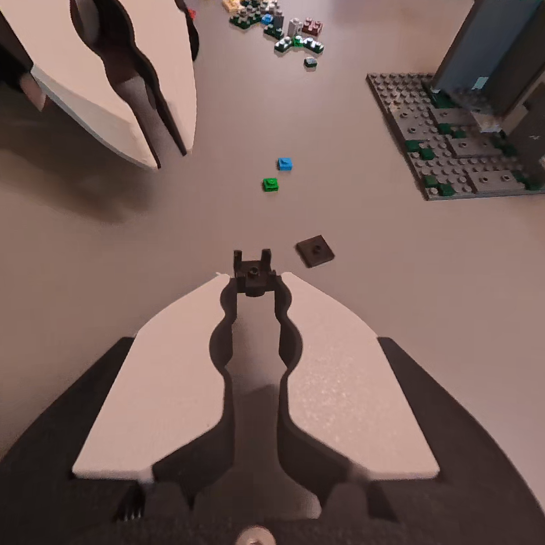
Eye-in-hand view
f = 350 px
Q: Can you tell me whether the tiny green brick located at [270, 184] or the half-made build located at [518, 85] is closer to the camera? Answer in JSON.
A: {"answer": "tiny green brick"}
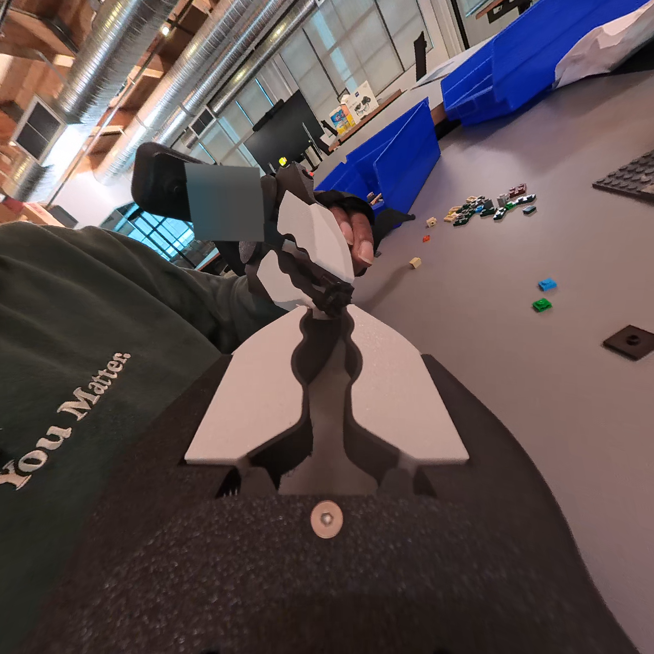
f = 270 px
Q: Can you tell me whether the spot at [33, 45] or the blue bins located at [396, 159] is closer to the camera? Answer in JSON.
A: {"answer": "blue bins located at [396, 159]"}
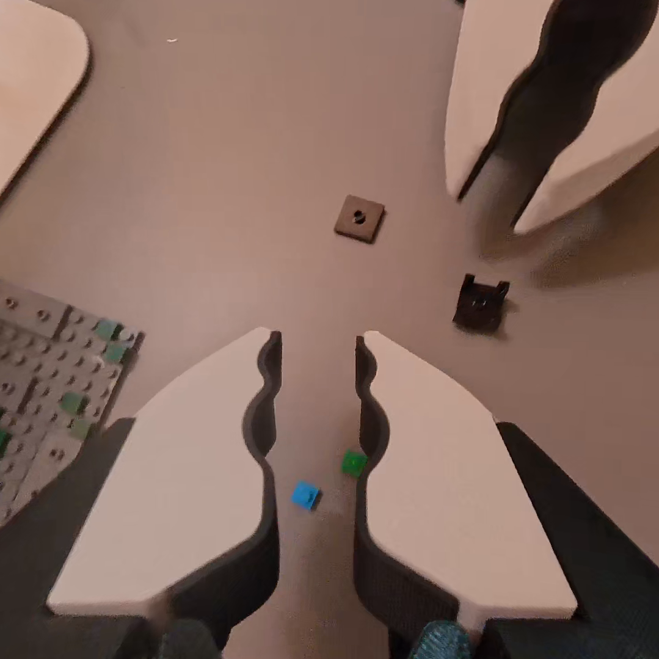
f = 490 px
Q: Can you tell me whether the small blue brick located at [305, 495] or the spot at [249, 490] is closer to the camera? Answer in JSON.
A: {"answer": "spot at [249, 490]"}
